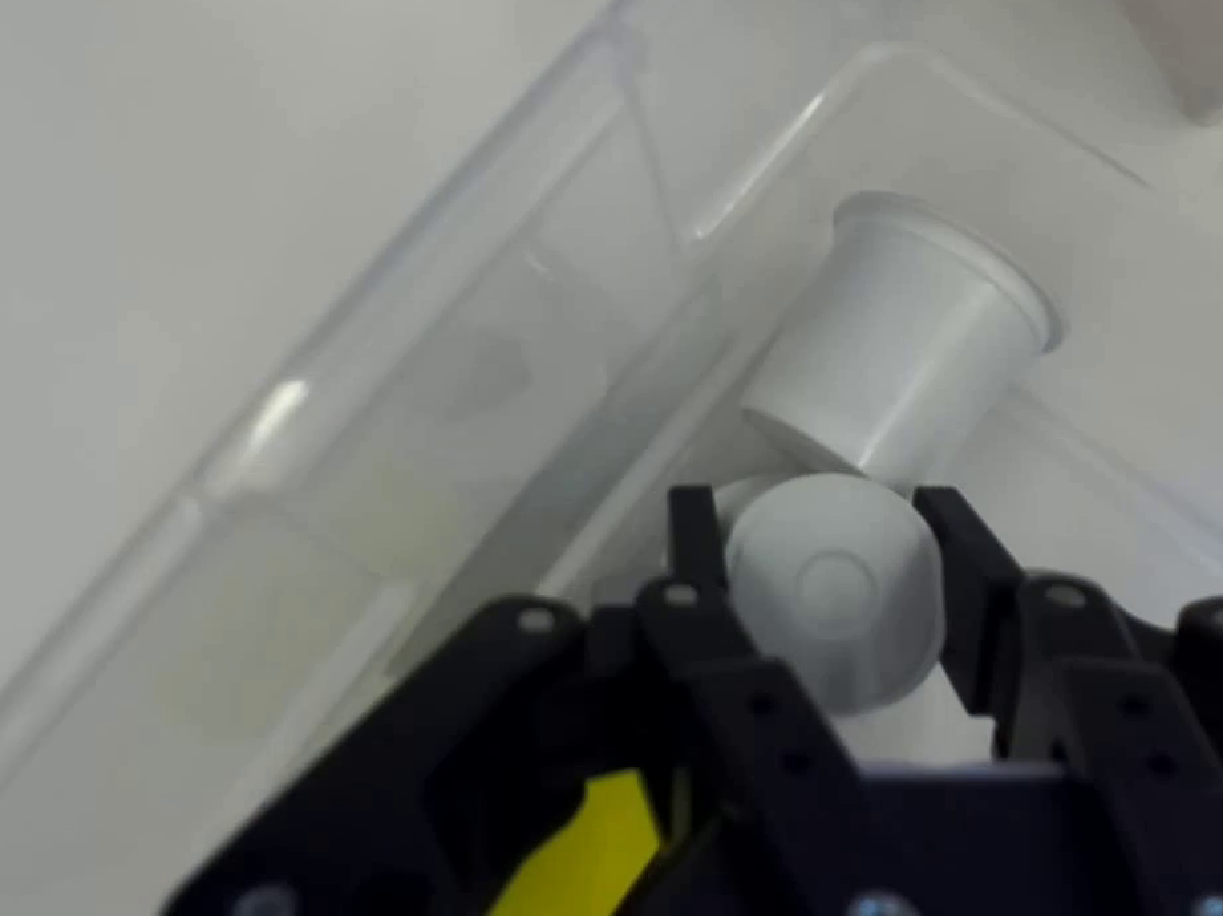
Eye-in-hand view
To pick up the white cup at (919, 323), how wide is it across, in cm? I'd put it at 3.9 centimetres.
